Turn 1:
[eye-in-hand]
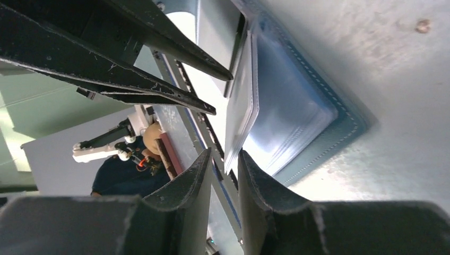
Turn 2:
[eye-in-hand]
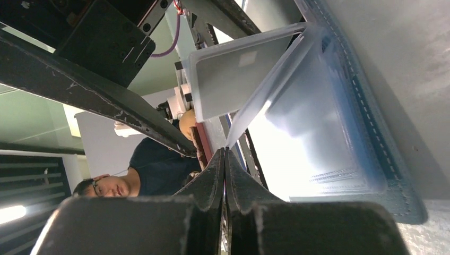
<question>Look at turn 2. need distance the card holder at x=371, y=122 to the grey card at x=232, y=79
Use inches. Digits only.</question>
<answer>2.7</answer>
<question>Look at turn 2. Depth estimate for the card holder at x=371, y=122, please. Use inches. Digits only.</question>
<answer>3.7</answer>
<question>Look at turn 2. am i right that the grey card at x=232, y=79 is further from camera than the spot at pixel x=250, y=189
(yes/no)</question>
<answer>Yes.</answer>
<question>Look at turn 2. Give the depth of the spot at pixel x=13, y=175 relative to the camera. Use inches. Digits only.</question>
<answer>110.8</answer>
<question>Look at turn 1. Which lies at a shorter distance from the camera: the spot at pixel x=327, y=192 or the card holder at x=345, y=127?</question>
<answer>card holder at x=345, y=127</answer>
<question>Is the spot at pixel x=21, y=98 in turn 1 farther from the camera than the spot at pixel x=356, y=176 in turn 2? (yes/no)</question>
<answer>Yes.</answer>
